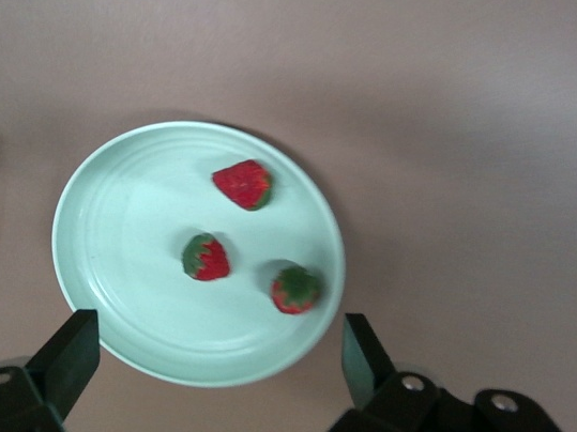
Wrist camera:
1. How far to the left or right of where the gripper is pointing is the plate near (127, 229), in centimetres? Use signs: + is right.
-7.7
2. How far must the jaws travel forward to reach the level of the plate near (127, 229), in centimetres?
13.8
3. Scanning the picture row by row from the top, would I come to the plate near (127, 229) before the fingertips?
yes
